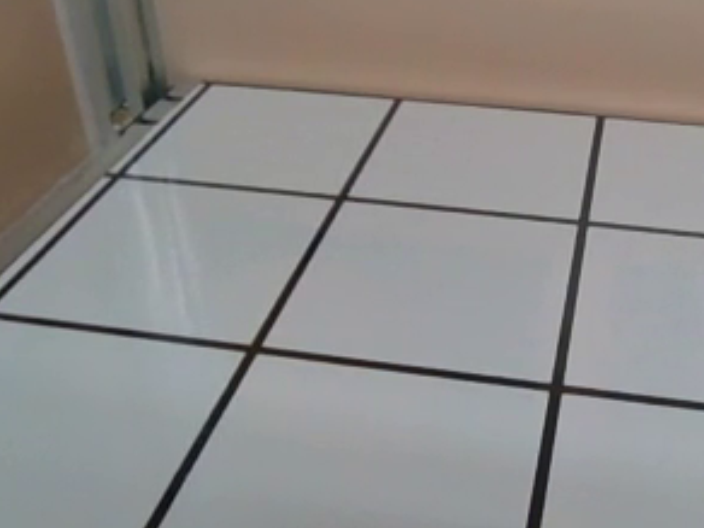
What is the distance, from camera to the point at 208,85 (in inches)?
19.70

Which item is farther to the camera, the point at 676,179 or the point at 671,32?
the point at 671,32

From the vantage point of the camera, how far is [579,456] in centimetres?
26.7

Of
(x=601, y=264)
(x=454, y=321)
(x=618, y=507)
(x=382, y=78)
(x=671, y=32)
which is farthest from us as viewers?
(x=382, y=78)

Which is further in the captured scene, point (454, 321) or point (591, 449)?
point (454, 321)

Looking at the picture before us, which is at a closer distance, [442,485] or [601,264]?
[442,485]

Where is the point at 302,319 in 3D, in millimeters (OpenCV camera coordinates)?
(-16, 19, 331)

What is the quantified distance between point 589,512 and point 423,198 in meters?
0.17

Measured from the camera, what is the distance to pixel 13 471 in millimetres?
281

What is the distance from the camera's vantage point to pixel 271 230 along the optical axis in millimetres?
381

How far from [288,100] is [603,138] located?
15.7 cm

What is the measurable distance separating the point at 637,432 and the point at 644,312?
6.1 centimetres

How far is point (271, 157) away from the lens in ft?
1.42

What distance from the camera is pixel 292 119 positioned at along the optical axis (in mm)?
464

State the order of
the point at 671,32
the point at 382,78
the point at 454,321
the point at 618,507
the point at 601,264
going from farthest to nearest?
the point at 382,78 > the point at 671,32 > the point at 601,264 > the point at 454,321 > the point at 618,507

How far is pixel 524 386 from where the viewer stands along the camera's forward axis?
29.4 cm

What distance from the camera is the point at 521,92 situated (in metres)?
0.49

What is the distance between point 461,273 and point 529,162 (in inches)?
3.55

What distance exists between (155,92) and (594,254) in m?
0.29

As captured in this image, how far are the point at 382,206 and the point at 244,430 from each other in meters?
0.13

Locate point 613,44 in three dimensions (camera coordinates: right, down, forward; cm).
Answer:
(13.1, -11.0, 46.7)

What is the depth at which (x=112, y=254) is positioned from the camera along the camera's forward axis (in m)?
0.37

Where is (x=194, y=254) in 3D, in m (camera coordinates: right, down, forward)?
(-0.058, -0.004, 0.370)
